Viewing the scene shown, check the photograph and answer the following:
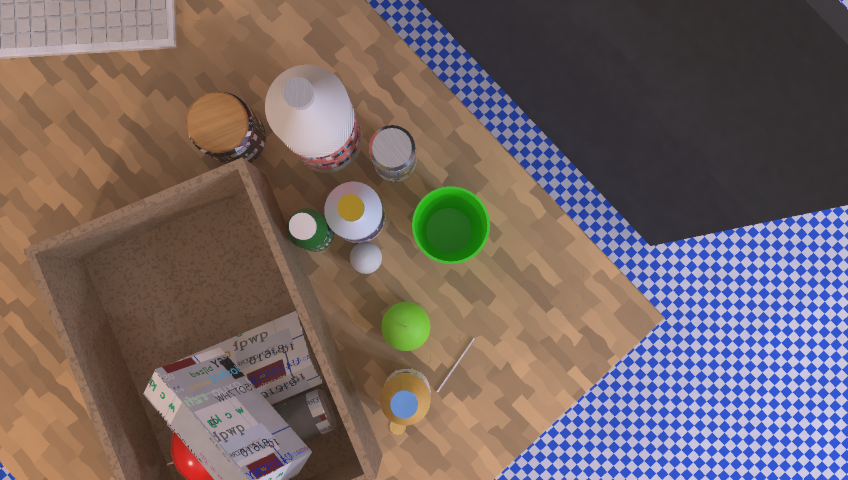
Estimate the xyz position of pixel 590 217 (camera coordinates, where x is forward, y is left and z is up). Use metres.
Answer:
(2.134, -0.333, 0.045)

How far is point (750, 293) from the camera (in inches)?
83.70

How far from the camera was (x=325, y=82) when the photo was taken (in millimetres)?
1087

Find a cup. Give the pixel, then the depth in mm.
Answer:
[450,225], 1336 mm

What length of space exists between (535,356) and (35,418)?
0.627m

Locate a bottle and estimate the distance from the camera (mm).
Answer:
[314,118], 1073 mm

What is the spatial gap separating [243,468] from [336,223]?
11.61 inches

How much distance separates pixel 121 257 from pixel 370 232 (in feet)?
1.089

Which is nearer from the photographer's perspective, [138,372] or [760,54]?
[760,54]

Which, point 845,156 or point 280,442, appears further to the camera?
point 280,442

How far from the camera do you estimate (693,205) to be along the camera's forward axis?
5.363 feet

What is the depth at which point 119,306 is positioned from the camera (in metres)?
1.333

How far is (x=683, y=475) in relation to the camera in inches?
83.02

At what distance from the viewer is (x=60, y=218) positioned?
1342 mm

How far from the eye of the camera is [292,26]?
4.439 feet

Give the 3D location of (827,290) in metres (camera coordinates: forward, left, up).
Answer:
(2.126, -0.803, -0.101)

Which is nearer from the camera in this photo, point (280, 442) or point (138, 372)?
point (280, 442)

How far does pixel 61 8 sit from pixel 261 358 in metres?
0.510

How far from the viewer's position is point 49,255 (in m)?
1.216
